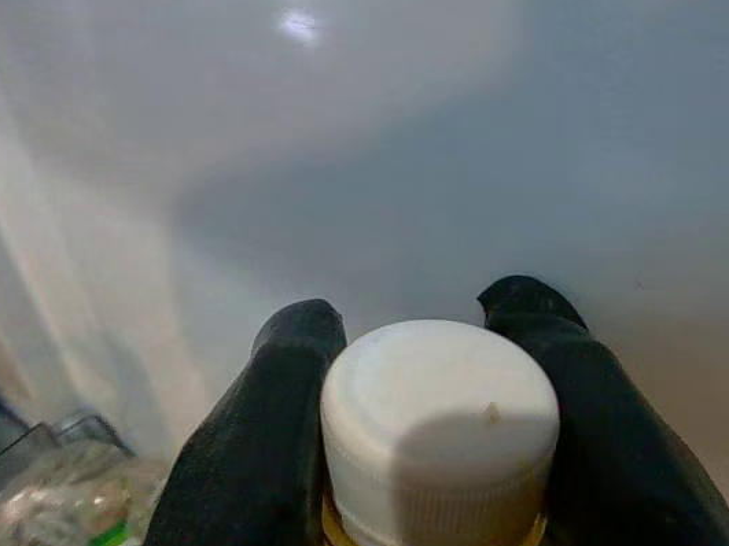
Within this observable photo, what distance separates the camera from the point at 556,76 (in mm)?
78

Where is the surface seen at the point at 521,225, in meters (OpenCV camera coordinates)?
(0.024, -0.007, 0.085)

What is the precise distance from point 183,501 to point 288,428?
1.3 centimetres

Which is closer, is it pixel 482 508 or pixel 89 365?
pixel 482 508

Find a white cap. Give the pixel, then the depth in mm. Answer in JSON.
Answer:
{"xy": [438, 436], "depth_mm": 59}

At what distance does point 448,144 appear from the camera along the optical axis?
9.0 centimetres

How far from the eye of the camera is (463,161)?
0.292ft

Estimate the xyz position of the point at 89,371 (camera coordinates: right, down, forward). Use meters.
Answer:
(-0.143, 0.051, 0.290)

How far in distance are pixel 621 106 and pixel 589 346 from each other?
3.3cm

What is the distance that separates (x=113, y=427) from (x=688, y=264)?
1.052ft

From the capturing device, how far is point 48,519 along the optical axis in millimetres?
317

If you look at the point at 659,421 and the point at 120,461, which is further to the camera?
the point at 120,461

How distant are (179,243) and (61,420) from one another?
0.858 feet

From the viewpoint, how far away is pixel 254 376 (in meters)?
0.07

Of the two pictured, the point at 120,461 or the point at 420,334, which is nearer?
the point at 420,334

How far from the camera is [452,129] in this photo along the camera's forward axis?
0.09 meters

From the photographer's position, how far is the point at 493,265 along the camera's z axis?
0.09m

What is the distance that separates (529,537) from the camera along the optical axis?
64 millimetres
